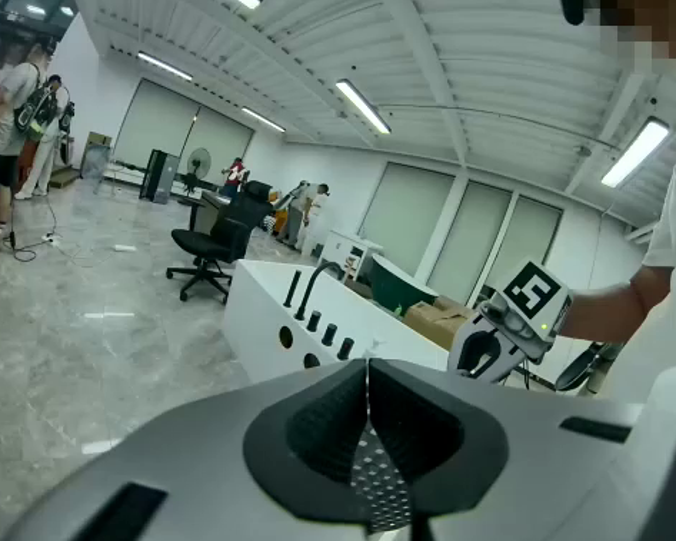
### What distance is the spot at pixel (x=237, y=138) from the camera at?
1: 9.8 metres 2: 5.3 metres 3: 18.0 metres
2

### what is distance of the spot at pixel (x=540, y=123) to the camera
1: 1.3 metres 2: 2.6 metres 3: 0.7 metres
1

### does the spot at pixel (x=293, y=256) exceed 10 metres in distance from the camera
1: Yes 2: No
2

### I want to know how far the spot at pixel (x=283, y=358) is from the camera.
1: 0.3 metres 2: 1.0 metres 3: 0.5 metres
2

### Could you estimate how far the spot at pixel (x=272, y=92) is from the camera?
1: 3.5 metres 2: 5.8 metres 3: 2.1 metres 4: 9.5 metres
1

### Give me the range from the camera to the spot at pixel (x=545, y=171).
1: 0.8 metres 2: 1.3 metres 3: 2.1 metres
3

### Estimate the distance from the camera to the spot at pixel (x=400, y=182).
1: 6.2 metres 2: 3.9 metres
2

